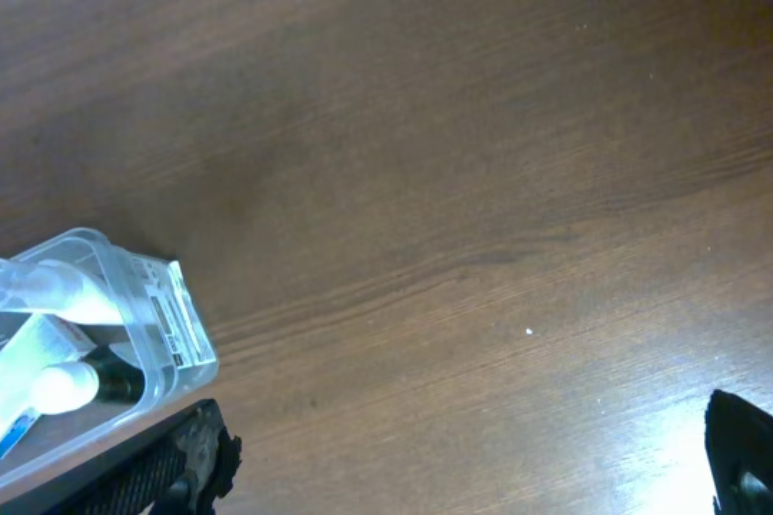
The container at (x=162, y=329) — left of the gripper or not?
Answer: Yes
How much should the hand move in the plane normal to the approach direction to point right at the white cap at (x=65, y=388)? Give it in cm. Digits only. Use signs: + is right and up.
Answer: (-23.6, -12.1)
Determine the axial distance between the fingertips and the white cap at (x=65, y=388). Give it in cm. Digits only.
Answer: 15.1
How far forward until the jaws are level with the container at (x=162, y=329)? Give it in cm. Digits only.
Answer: 20.9
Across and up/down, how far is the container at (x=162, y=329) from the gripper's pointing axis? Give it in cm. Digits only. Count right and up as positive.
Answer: (-20.8, -11.7)
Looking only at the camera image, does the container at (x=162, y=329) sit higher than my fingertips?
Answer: Yes
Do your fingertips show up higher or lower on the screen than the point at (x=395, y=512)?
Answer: Higher
